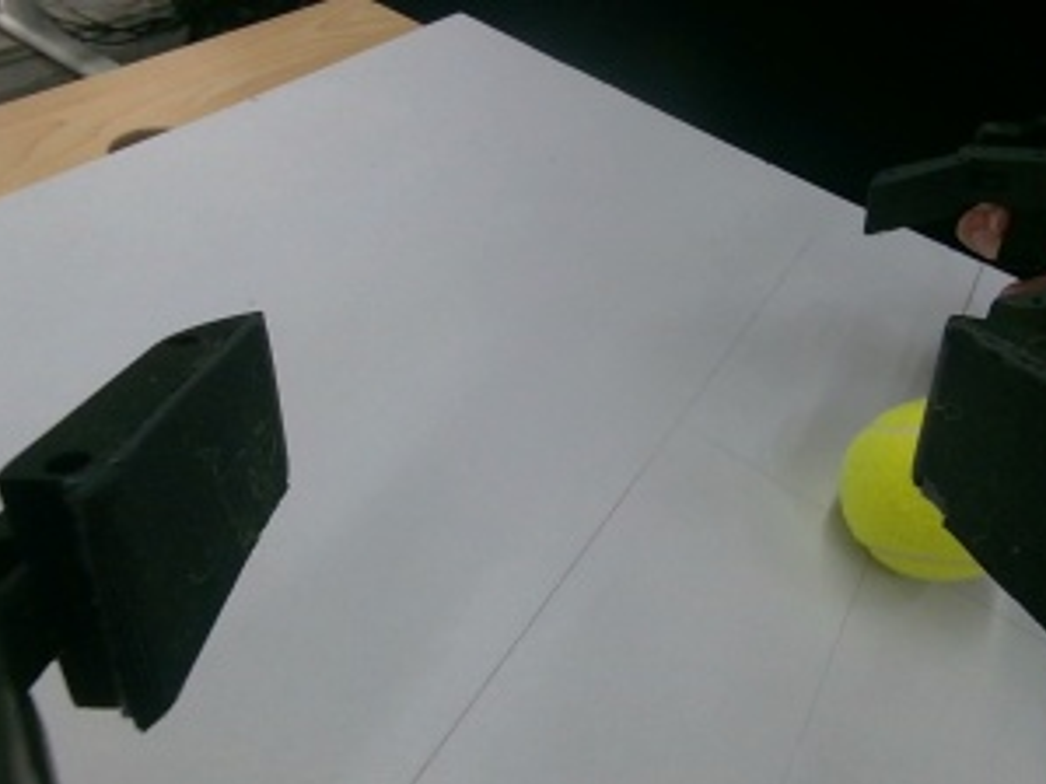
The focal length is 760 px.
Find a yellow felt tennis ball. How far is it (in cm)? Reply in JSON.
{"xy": [893, 519], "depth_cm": 26.3}
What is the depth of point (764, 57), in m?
0.938
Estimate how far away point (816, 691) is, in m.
0.255
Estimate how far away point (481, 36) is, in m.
0.545
